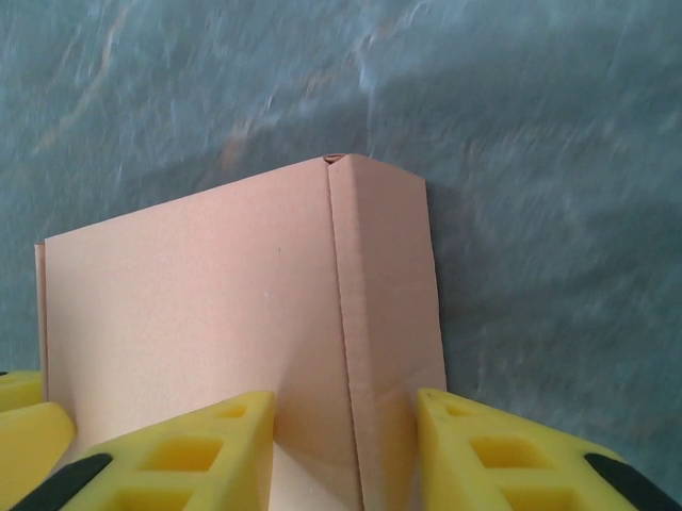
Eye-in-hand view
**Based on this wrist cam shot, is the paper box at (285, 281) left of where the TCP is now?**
Yes

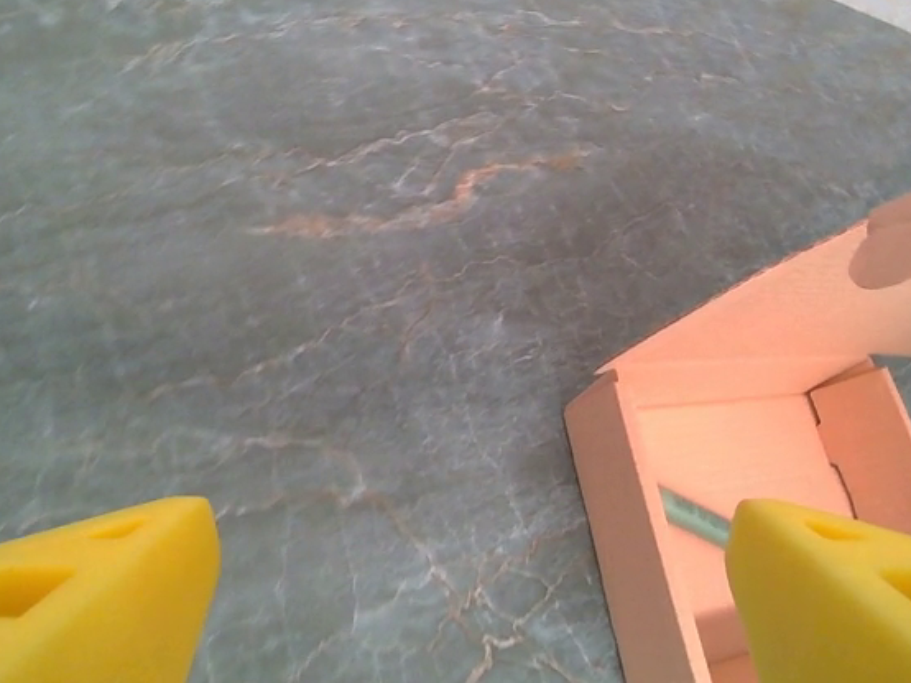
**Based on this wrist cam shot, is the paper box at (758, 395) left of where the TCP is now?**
No

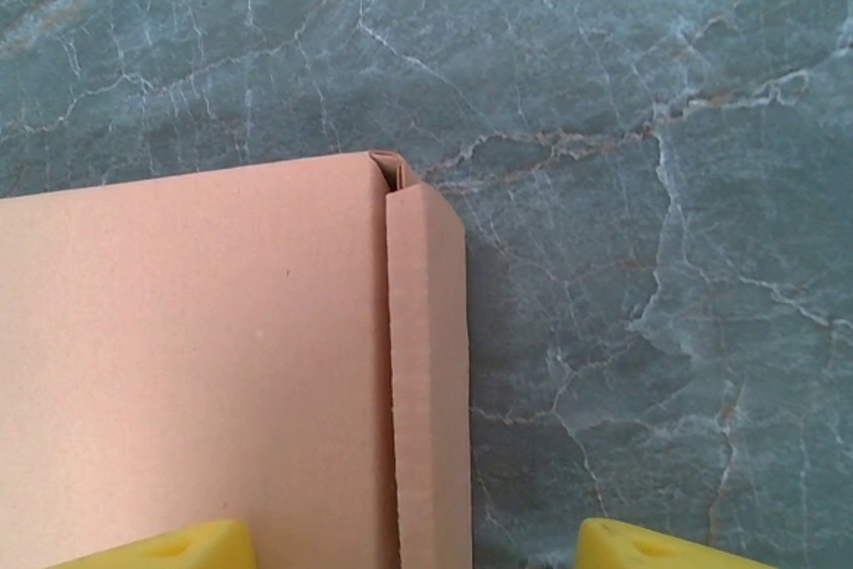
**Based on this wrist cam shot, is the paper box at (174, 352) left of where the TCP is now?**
Yes

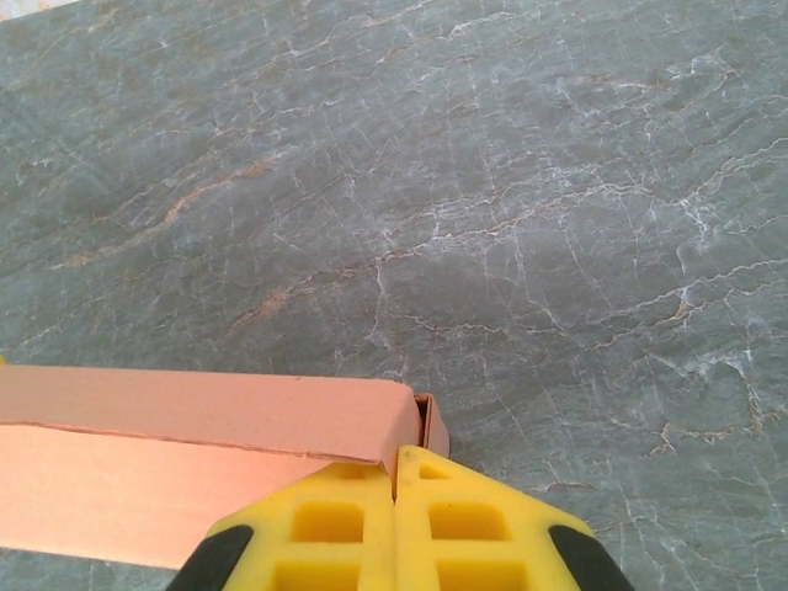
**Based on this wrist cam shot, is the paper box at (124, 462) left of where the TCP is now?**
Yes

